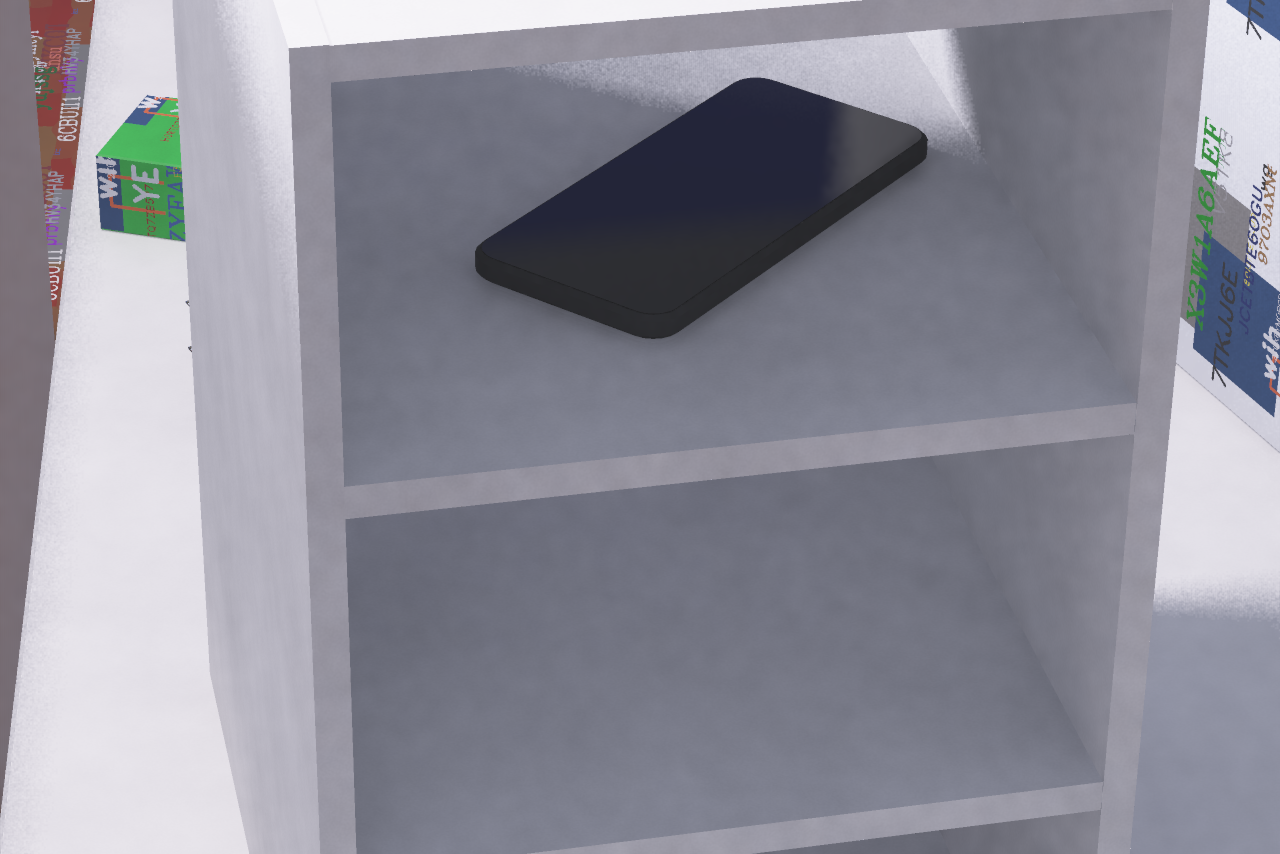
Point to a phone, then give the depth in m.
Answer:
[700,207], 1.214 m

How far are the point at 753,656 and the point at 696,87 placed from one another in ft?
0.622

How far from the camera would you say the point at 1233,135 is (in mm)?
1620

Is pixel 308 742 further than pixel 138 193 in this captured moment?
No

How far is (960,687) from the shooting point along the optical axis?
124.6cm

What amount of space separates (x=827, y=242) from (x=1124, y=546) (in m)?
0.135

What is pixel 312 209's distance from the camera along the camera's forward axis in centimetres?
104.5

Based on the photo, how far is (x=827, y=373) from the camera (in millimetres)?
1147

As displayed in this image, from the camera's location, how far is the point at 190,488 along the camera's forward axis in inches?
63.38

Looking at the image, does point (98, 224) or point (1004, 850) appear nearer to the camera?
point (1004, 850)

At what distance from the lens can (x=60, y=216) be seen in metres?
3.159

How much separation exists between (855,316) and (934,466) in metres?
0.192

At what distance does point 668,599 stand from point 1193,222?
460 mm

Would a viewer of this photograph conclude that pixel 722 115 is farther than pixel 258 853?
No

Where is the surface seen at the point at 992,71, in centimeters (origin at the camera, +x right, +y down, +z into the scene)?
(11.0, -11.1, 124.2)

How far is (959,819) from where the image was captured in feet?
3.938

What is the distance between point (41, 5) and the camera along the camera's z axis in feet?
11.445

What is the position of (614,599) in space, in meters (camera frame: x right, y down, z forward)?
(-0.008, 0.056, 1.286)
